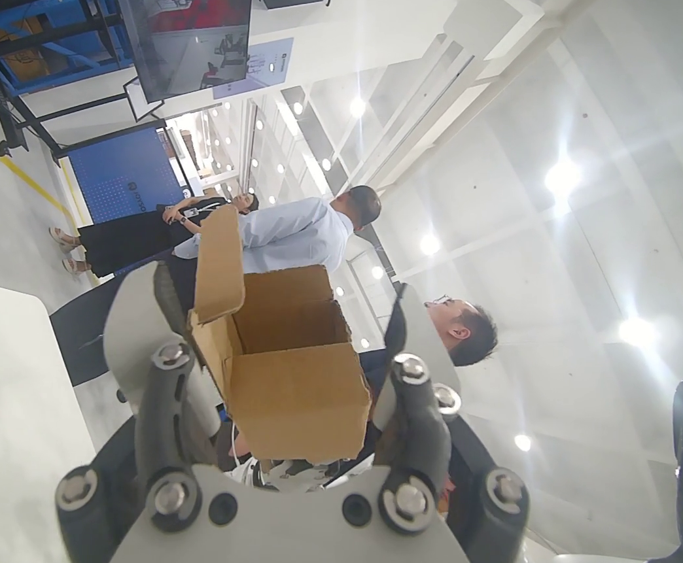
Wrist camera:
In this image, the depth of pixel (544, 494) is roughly 4.46 m.
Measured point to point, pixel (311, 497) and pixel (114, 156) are 3.83 m apart.
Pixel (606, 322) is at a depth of 3.65 m.
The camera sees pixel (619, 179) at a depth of 3.34 m.
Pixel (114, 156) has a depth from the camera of 2.84 m.
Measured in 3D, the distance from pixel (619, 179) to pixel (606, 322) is 1.48 m.
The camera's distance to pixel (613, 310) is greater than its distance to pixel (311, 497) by 3.53 m.
